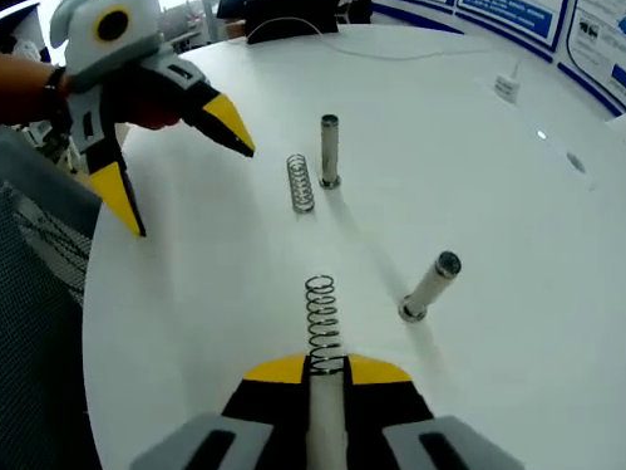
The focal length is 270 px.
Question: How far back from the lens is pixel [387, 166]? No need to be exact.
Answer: about 215 mm

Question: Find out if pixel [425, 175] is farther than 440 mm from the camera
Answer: no

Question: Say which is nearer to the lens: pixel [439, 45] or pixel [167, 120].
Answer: pixel [167, 120]

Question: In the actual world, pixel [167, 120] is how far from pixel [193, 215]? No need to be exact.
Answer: about 84 mm

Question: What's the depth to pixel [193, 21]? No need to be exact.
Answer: about 2681 mm

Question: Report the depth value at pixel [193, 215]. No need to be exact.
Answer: about 194 mm

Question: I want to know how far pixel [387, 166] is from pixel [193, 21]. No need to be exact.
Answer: about 4380 mm

